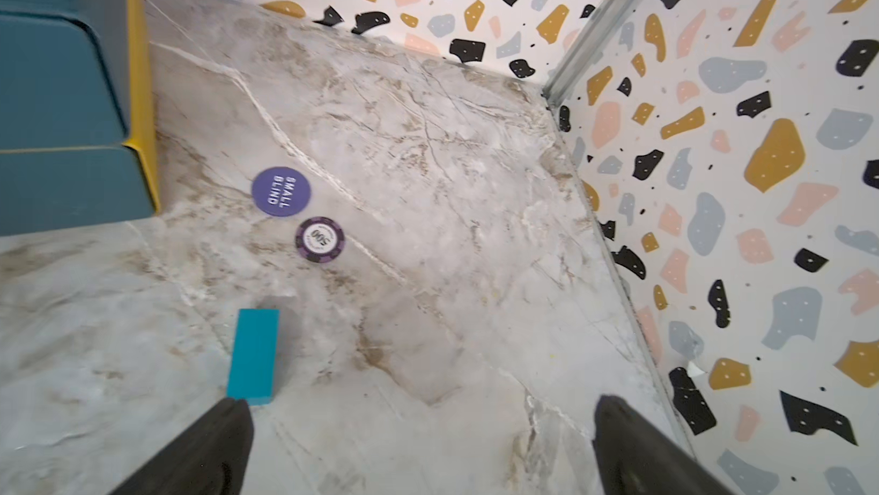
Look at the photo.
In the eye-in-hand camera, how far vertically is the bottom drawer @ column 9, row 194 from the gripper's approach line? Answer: up by 0.005 metres
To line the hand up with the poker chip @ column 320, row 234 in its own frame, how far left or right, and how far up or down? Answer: left by 0.088 metres, then down by 0.066 metres
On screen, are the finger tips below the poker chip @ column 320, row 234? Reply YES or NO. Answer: YES
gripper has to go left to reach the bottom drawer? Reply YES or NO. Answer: YES
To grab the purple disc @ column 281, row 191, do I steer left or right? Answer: left
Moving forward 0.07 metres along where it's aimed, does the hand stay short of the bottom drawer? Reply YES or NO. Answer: YES
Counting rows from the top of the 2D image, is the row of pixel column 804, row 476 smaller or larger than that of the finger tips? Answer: larger
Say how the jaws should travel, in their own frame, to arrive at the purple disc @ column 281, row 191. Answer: left by 0.125 metres, then down by 0.039 metres, then forward by 0.222 metres
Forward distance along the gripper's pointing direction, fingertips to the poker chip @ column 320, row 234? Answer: 0.200 metres
